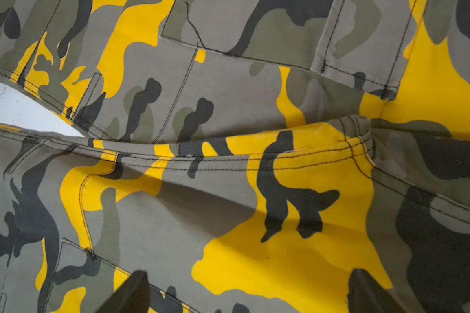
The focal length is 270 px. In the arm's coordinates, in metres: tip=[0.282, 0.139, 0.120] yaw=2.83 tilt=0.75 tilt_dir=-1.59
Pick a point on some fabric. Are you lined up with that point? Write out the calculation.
Fabric: pixel (229, 62)
Where the gripper would land, going straight down: (277, 248)
Gap right in the picture ≈ -0.039 m
Gap up in the picture ≈ 0.135 m
Picture right, in the arm's axes = (cos(yaw), sin(yaw)) = (cos(2.83), sin(2.83)) = (-0.952, 0.307)
Picture up, in the arm's axes = (-sin(yaw), cos(yaw)) = (-0.307, -0.952)
Move = gap right × picture right + gap up × picture up = -0.039 × (-0.952, 0.307) + 0.135 × (-0.307, -0.952) = (-0.004, -0.140) m
Goal = tip + move = (0.282, 0.139) + (-0.004, -0.140) = (0.278, -0.001) m
Length of the move = √((-0.004)² + (-0.140)²) = 0.140 m
Lined up (within 0.02 m)? 0.140 ≥ 0.02, so no
